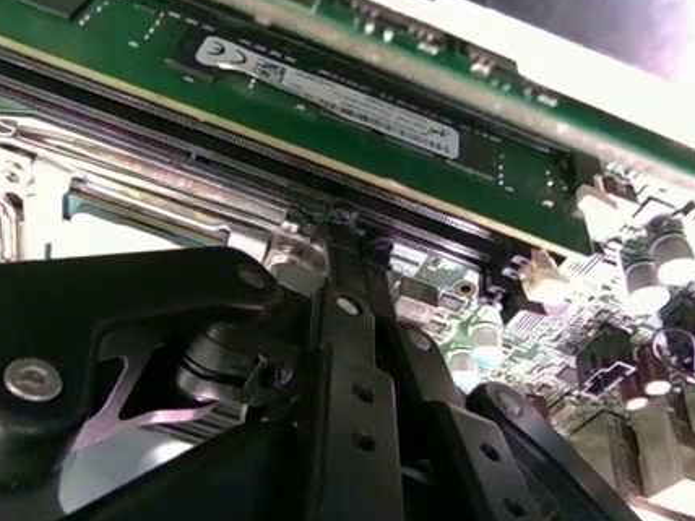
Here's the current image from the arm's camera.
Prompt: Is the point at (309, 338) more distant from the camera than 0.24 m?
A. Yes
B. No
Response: B. No

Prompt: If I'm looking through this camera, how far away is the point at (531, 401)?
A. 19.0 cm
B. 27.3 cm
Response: A. 19.0 cm

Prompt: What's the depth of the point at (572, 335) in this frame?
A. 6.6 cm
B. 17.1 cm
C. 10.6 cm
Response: B. 17.1 cm

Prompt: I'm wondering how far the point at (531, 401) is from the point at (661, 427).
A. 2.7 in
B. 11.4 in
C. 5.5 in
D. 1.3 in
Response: D. 1.3 in

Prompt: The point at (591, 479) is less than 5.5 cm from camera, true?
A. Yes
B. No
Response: B. No

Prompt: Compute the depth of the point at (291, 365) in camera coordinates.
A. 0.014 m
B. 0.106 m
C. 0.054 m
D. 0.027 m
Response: B. 0.106 m

